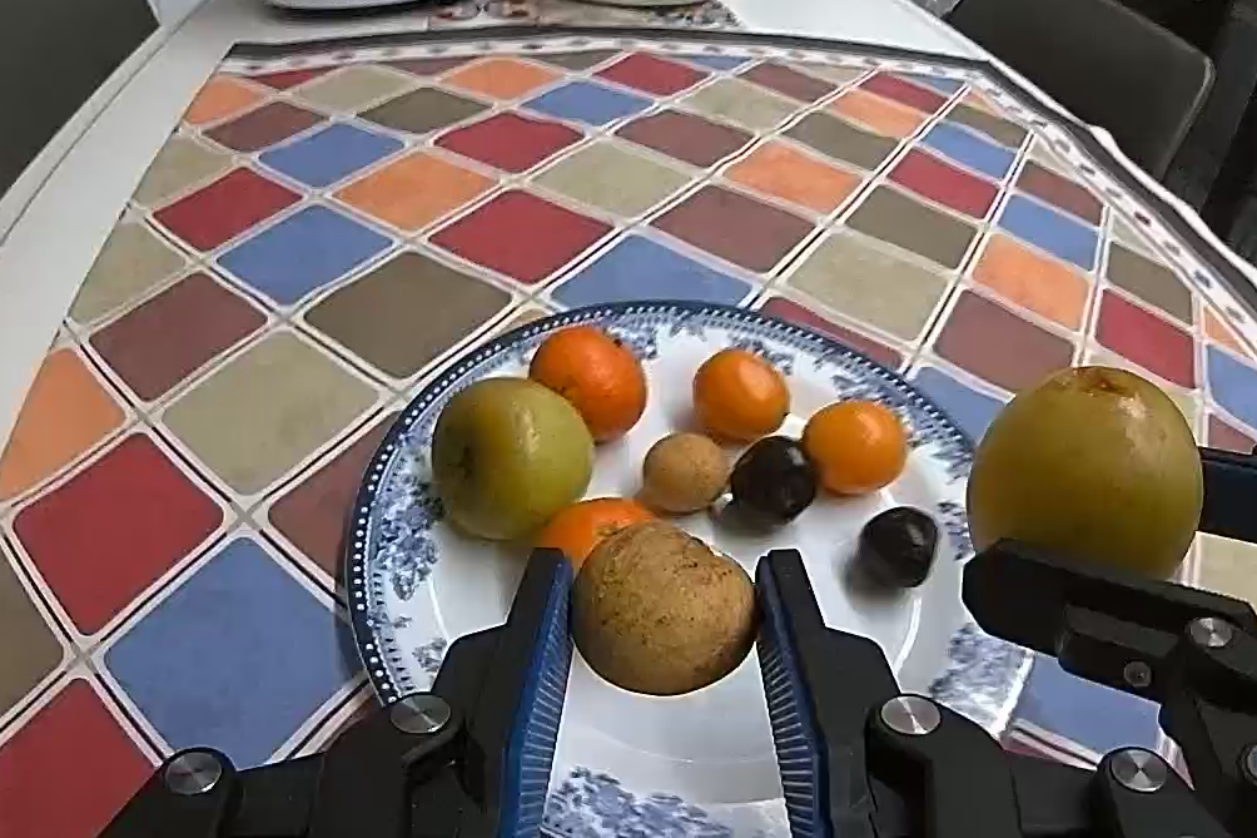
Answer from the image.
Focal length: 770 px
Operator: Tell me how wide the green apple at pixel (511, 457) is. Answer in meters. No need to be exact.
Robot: 0.05 meters.
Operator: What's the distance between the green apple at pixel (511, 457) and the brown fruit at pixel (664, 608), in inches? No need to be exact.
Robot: 5 inches.
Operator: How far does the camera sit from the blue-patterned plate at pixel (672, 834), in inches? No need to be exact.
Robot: 6 inches.
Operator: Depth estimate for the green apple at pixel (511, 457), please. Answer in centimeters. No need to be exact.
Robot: 21 centimeters.
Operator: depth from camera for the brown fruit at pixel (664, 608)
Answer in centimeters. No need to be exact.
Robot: 10 centimeters.
